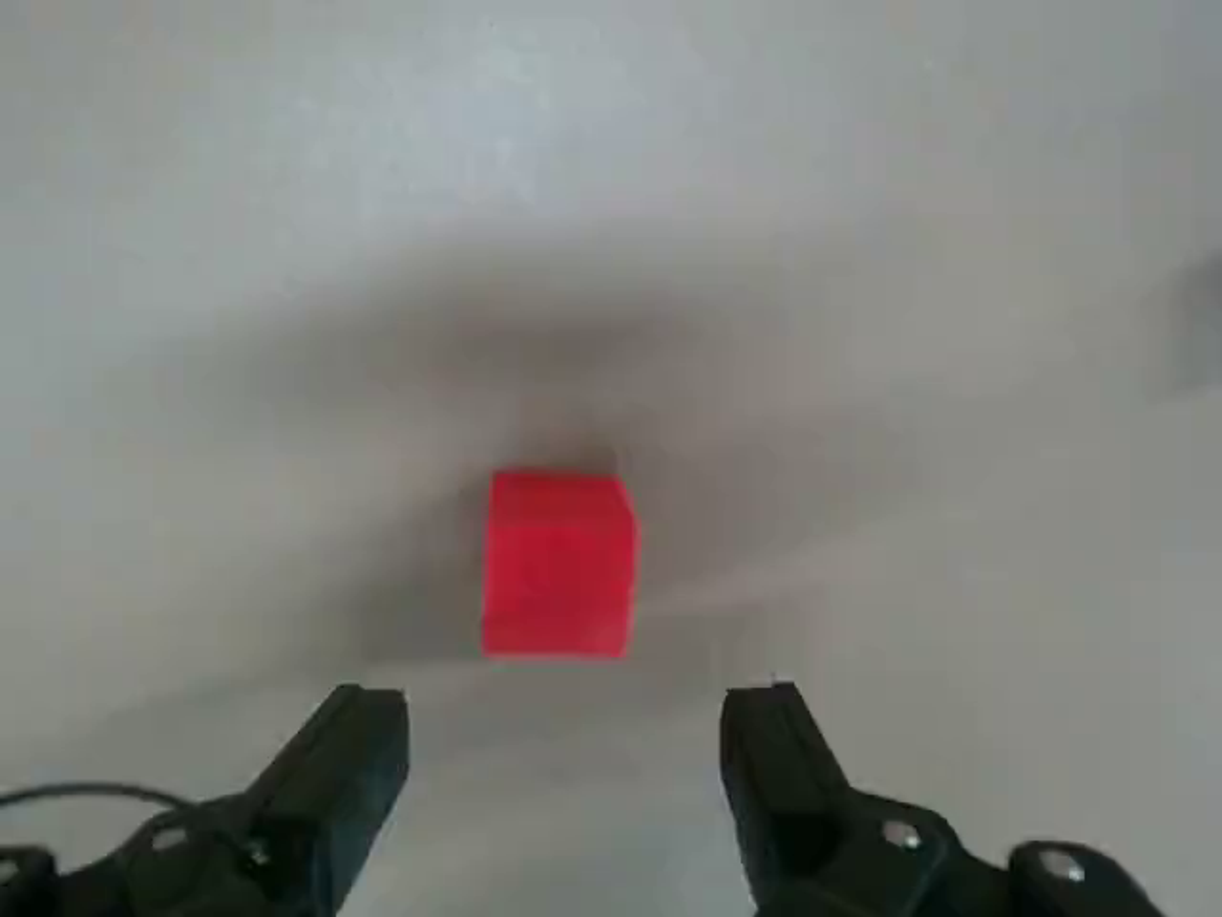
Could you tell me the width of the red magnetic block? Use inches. 1.3 inches
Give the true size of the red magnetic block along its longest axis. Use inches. 1.8 inches
